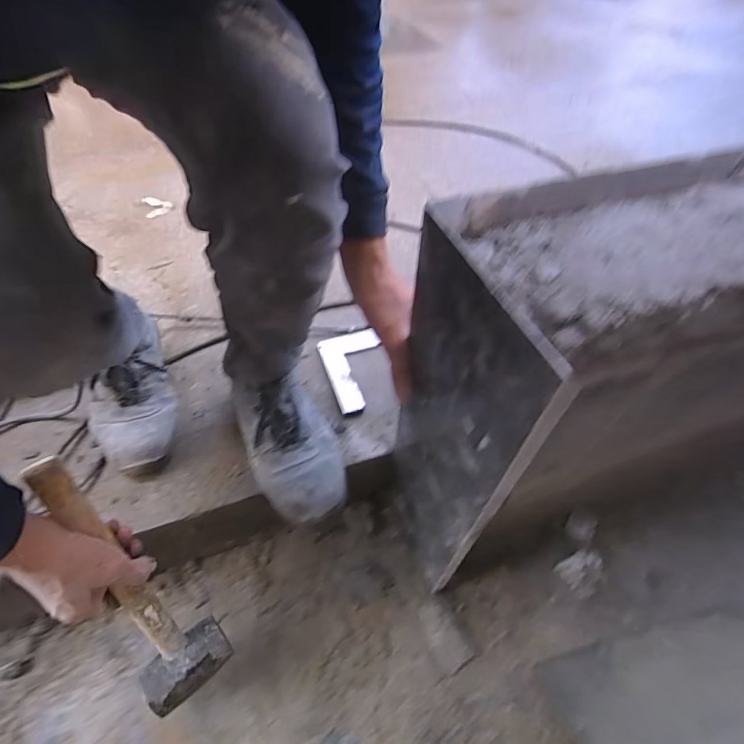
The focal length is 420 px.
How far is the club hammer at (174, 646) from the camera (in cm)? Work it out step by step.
Edge pixels: (52, 456), (187, 698)
True span across the view: about 30.1 cm
Span in the image = sqrt((187 - 52)^2 + (698 - 456)^2) = 277 px
Distance = focal length * true span / span in the image = 420 * 30.1 / 277 = 45.6 cm
